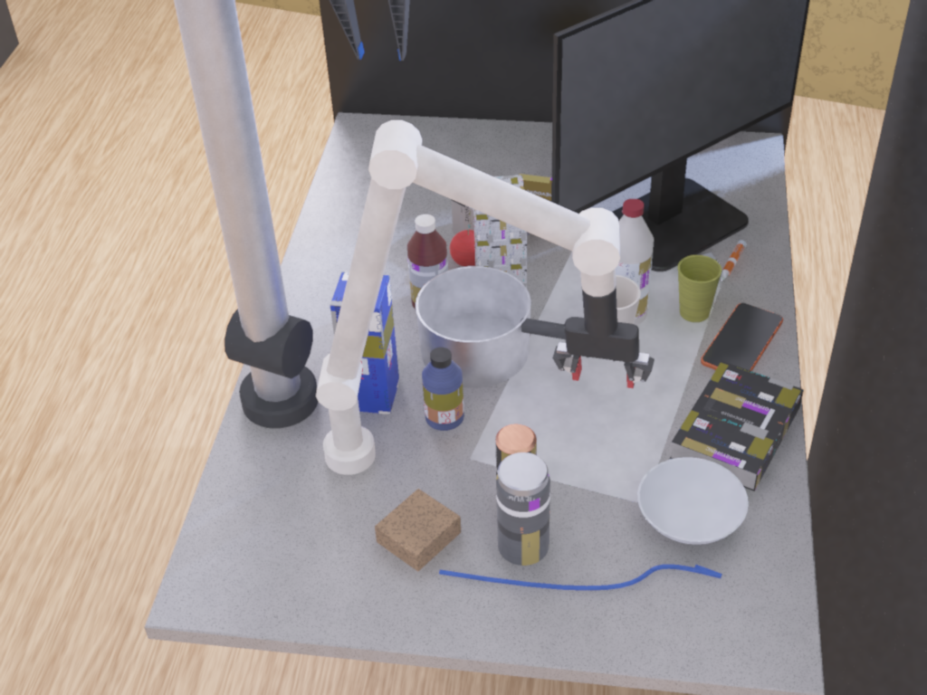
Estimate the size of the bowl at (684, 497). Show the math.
Actual size ≈ 14.2 cm
Edge pixels: (640, 483), (744, 518)
Size in the image = √((744 - 640)² + (518 - 483)²) = 110 px
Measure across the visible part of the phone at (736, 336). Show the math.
Actual size ≈ 7.6 cm
Edge pixels: (721, 327), (762, 353)
Size in the image = √((762 - 721)² + (353 - 327)²) = 49 px
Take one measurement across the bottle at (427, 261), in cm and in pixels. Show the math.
Actual size ≈ 5.9 cm
Edge pixels: (409, 263), (447, 260)
Size in the image = √((447 - 409)² + (263 - 260)²) = 38 px
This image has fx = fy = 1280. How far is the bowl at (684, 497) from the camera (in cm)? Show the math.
Depth = focal length × actual size / size in the image = 1280 × 14.2 / 110 = 165.2 cm
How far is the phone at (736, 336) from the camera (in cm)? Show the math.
Depth = focal length × actual size / size in the image = 1280 × 7.6 / 49 = 198.5 cm
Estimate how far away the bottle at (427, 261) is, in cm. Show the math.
Depth = focal length × actual size / size in the image = 1280 × 5.9 / 38 = 198.7 cm
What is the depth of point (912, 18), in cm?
213.2
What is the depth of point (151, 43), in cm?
453.5
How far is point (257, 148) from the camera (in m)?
1.57
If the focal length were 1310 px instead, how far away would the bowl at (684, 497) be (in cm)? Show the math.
Depth = focal length × actual size / size in the image = 1310 × 14.2 / 110 = 169.1 cm
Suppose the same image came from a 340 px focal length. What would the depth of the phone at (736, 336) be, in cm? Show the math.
Depth = focal length × actual size / size in the image = 340 × 7.6 / 49 = 52.7 cm
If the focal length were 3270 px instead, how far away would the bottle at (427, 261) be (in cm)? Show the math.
Depth = focal length × actual size / size in the image = 3270 × 5.9 / 38 = 507.7 cm
